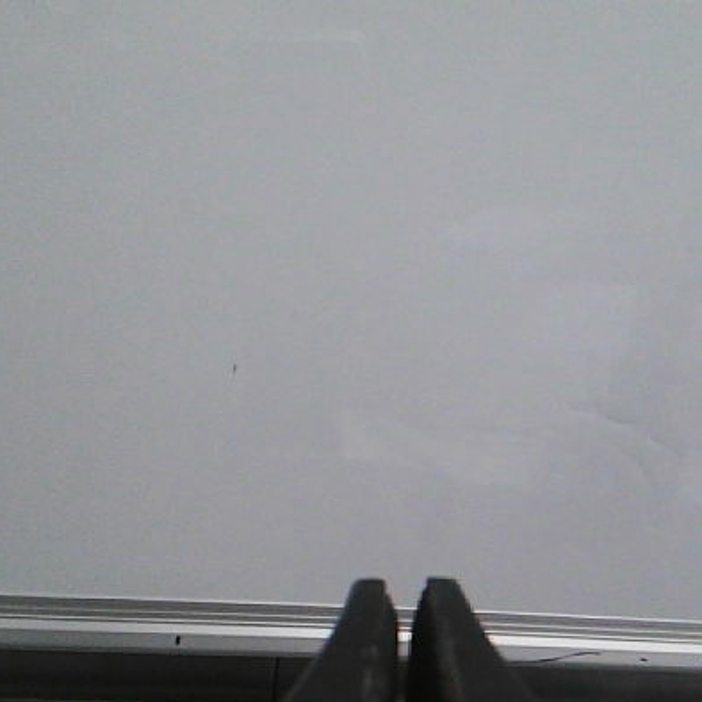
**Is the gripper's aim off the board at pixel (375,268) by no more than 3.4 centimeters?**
Yes

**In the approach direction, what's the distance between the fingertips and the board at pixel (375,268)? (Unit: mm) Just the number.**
166

